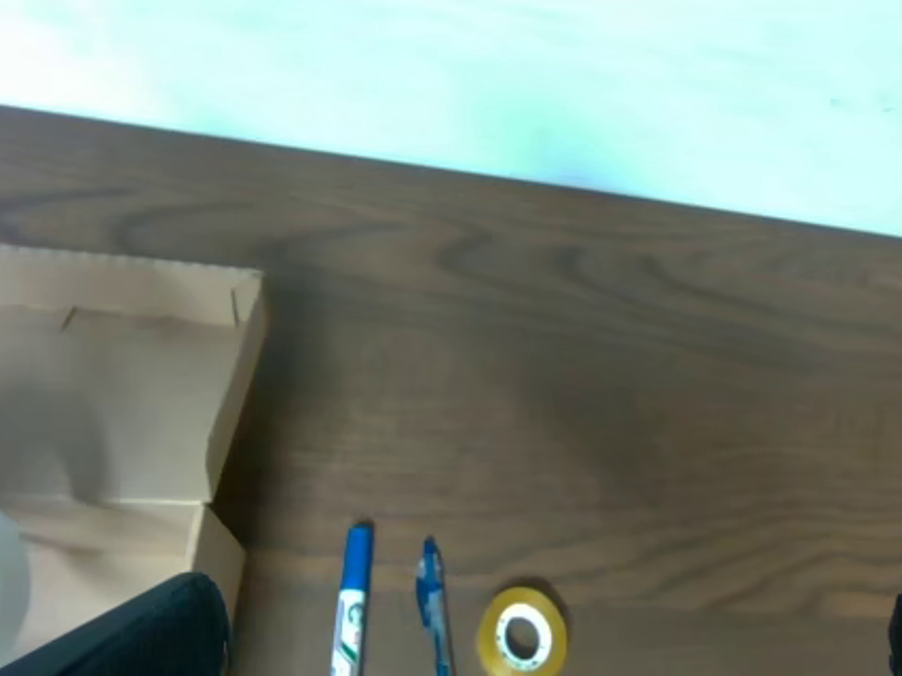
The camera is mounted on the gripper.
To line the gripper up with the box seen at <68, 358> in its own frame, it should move 275 mm to the left and 78 mm down.
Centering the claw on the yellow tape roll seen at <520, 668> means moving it 21 mm to the left and 254 mm down.
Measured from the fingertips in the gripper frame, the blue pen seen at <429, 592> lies 79 mm to the left, 228 mm down and 260 mm forward.
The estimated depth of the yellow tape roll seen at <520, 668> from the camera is 405 mm.
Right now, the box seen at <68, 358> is 399 mm from the gripper tips.
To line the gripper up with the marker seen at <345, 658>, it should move 121 mm to the left and 239 mm down.
